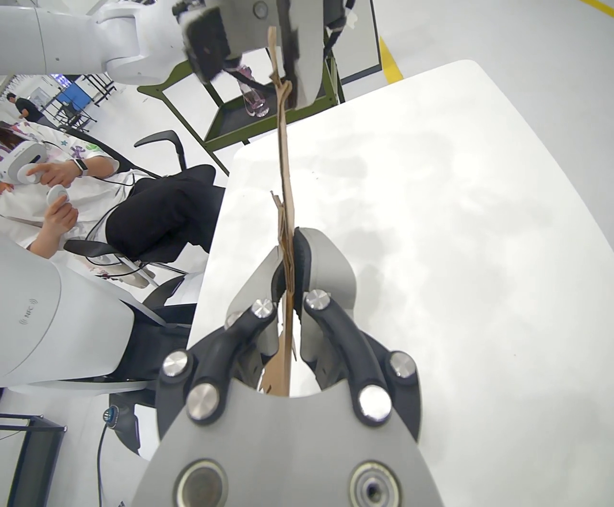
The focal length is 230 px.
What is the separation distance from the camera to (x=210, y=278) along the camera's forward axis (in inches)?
17.86

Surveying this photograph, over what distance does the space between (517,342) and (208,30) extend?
36.4cm

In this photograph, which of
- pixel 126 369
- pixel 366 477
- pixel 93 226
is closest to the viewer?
pixel 366 477

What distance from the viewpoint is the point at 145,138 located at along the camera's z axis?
834 millimetres

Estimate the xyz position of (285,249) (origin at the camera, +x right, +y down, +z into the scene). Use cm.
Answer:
(-0.8, 0.5, 11.0)

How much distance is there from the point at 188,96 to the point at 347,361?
3157mm

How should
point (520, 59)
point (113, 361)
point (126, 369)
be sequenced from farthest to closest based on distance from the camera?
1. point (520, 59)
2. point (126, 369)
3. point (113, 361)

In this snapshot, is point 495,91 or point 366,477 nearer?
point 366,477

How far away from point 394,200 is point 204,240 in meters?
0.609

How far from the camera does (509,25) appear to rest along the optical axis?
1.169 m

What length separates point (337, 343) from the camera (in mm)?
71

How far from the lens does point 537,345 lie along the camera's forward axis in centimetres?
21.1

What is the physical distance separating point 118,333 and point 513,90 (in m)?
1.744

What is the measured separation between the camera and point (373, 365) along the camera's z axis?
2.53 inches

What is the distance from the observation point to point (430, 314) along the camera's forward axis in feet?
0.877

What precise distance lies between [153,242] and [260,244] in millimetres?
480

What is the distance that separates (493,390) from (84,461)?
1825 millimetres

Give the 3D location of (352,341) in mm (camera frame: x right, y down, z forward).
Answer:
(16, 31, 70)

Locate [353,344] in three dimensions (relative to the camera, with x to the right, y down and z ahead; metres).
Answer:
(0.016, 0.032, 0.069)

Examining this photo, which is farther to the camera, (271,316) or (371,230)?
(371,230)

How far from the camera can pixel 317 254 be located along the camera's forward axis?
0.098m

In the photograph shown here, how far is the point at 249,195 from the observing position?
50.7 cm

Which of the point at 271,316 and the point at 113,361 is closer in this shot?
the point at 271,316
